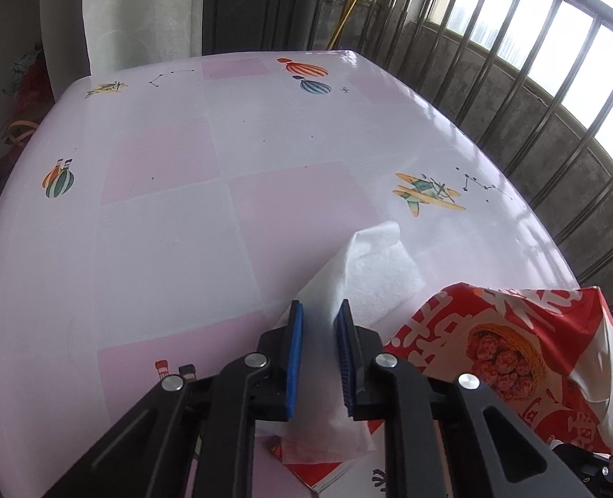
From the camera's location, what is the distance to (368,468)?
92mm

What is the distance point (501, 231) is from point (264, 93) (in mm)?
282

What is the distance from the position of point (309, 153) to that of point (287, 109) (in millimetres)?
77

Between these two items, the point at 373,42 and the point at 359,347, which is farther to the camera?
the point at 373,42

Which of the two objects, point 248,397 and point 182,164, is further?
point 182,164

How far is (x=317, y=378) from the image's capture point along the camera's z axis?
0.100m

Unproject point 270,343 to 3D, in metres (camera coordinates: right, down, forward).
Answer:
(-0.013, 0.034, 0.091)

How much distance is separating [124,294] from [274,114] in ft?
0.673

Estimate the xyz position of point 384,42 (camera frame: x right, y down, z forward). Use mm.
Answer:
(405, -1103, 1069)

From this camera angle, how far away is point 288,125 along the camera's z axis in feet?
0.747

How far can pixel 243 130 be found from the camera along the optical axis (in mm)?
213

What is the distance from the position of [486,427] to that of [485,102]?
1.093 metres

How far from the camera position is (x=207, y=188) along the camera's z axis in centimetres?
17.0

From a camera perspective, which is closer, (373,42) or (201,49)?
(201,49)

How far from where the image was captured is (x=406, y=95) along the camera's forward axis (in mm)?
331

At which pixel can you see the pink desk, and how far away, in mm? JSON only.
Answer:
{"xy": [162, 214], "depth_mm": 152}

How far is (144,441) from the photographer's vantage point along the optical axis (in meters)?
0.046

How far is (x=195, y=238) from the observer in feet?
0.483
